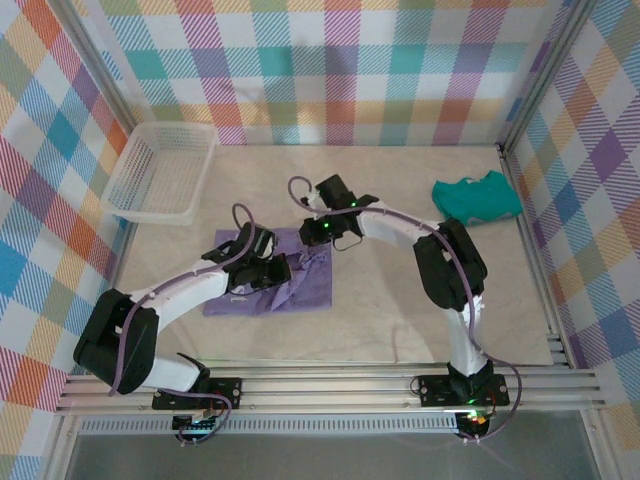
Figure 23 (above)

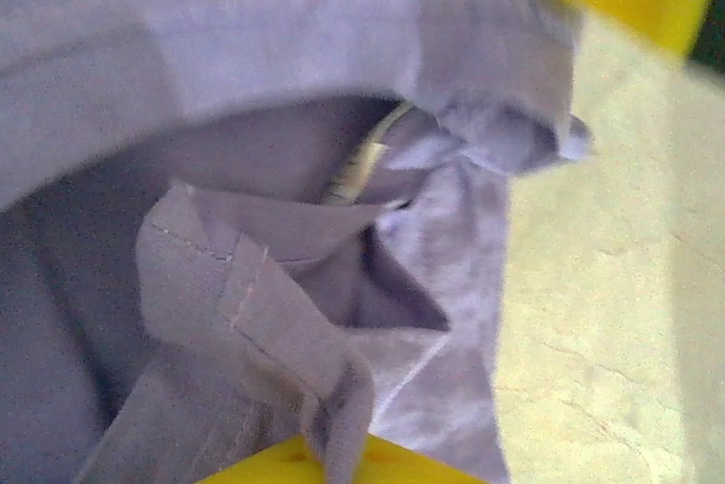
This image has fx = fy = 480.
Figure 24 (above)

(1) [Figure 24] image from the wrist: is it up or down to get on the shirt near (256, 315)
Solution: Up
